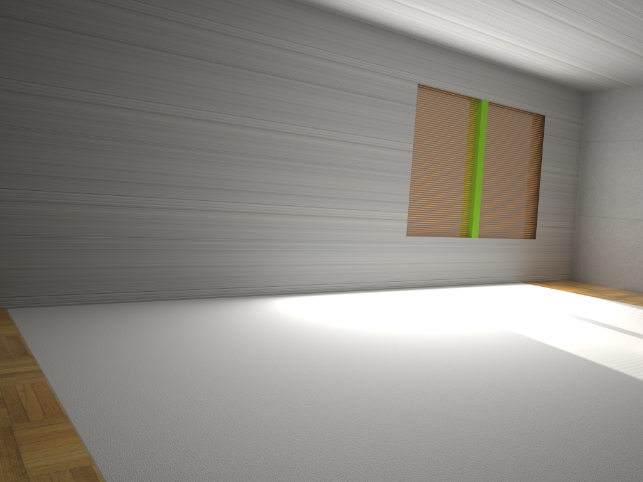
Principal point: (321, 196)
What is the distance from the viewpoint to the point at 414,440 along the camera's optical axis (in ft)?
8.48

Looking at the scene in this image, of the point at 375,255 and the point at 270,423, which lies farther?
the point at 375,255

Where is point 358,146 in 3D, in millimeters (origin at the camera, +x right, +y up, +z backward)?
(437, 585, -6486)

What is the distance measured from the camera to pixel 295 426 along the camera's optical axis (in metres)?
2.64

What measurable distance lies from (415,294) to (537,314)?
4.55 ft

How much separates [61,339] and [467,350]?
2.93 m

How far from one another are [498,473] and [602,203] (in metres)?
7.67

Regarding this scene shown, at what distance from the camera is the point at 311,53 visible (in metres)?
6.04

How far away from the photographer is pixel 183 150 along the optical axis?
17.2 feet

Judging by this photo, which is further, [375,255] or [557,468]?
[375,255]

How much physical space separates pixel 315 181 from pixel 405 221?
148 centimetres

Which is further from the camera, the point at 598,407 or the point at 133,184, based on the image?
the point at 133,184

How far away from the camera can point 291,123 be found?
593cm

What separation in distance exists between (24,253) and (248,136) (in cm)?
229

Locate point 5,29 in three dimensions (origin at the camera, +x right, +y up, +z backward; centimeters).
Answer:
(-248, 131, -436)

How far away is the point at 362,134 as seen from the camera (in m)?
6.51

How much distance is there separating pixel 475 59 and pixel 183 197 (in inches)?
180

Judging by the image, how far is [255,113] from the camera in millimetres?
5679

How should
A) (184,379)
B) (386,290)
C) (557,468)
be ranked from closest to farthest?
(557,468) < (184,379) < (386,290)

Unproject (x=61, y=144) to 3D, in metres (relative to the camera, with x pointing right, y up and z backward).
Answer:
(-2.17, 0.43, -4.63)

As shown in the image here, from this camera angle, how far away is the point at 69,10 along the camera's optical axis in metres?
4.62

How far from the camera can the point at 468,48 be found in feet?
23.5

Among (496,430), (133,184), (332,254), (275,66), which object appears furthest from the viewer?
(332,254)
